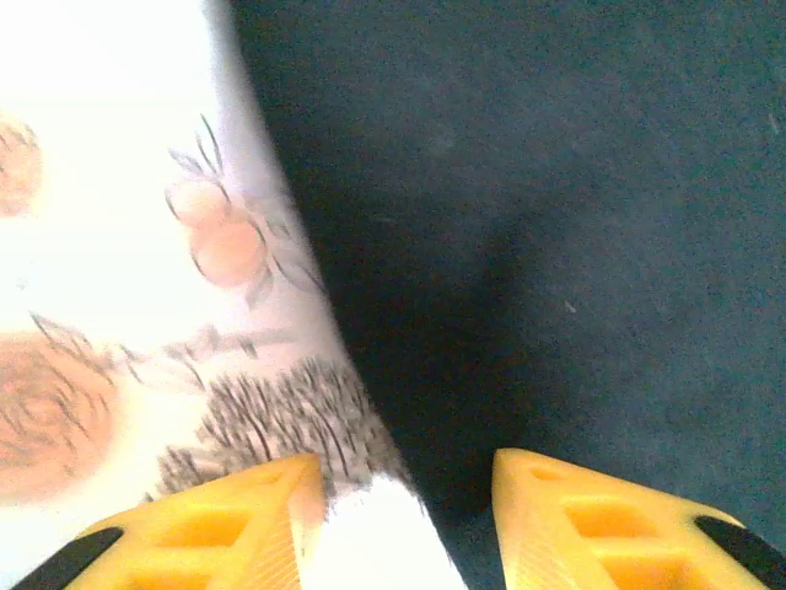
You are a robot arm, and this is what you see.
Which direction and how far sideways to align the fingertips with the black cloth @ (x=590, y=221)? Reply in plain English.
For the black cloth @ (x=590, y=221): 42 millimeters to the right.
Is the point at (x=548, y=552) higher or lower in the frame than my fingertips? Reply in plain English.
The point at (x=548, y=552) is lower in the frame.
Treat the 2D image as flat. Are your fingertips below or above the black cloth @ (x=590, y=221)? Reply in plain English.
In the 2D image, the fingertips are below the black cloth @ (x=590, y=221).
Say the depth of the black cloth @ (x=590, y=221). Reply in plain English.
It's 107 millimeters away.
